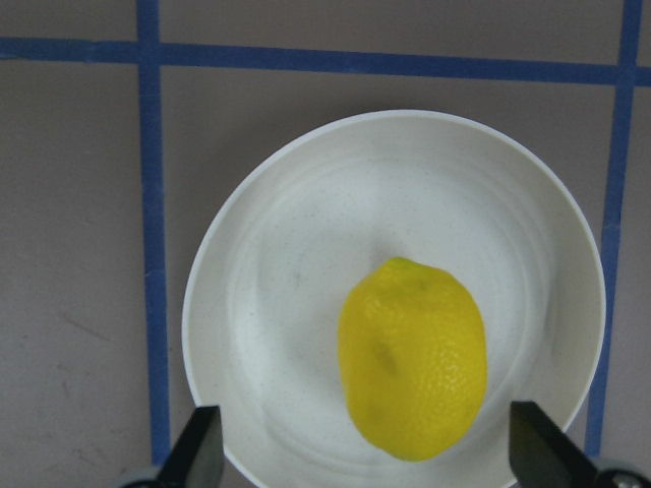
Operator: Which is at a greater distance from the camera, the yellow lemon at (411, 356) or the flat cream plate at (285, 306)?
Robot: The flat cream plate.
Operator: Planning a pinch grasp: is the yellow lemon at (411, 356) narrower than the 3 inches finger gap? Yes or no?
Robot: Yes.
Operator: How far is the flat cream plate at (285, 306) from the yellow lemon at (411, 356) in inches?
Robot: 3 inches.
